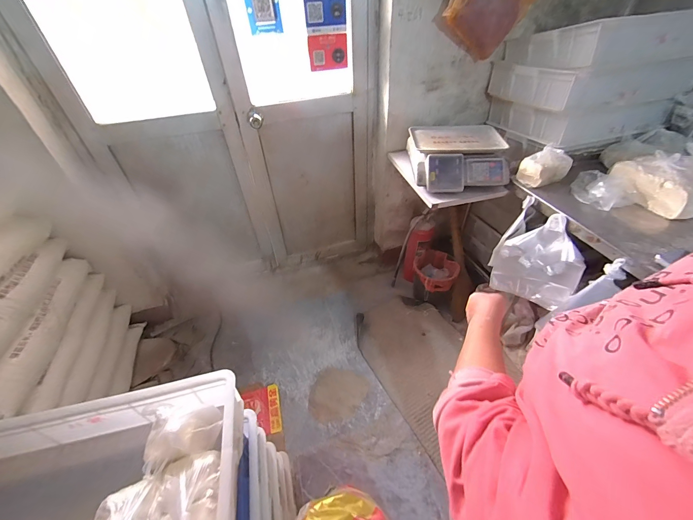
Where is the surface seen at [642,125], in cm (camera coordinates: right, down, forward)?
(124.7, -56.6, 125.0)

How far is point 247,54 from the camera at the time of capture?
1098 mm

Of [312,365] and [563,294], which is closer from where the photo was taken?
[563,294]

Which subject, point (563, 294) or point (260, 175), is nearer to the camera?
point (563, 294)

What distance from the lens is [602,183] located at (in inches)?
38.51

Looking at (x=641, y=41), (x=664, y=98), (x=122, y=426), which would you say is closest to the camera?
(x=122, y=426)

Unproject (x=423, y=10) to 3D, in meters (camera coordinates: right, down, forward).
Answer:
(0.287, -0.926, 1.100)

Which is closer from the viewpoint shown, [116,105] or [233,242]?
[116,105]

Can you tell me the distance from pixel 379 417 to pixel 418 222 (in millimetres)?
974

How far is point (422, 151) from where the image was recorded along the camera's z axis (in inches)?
44.82

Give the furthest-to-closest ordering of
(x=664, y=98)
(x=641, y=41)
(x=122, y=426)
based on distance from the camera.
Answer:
(x=664, y=98)
(x=641, y=41)
(x=122, y=426)

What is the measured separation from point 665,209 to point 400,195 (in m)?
1.007

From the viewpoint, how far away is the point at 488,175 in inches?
43.85

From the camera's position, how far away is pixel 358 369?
141.2cm

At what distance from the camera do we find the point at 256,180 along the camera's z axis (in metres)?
1.452

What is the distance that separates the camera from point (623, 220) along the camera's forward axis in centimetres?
94.5

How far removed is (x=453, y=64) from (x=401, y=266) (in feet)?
3.403

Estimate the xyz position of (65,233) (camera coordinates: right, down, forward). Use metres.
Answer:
(-1.110, -0.103, 1.171)

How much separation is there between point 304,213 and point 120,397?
47.31 inches

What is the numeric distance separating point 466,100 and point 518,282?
3.036 ft

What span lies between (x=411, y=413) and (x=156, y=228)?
143.5 centimetres

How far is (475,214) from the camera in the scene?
1647mm

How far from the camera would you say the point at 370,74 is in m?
1.296
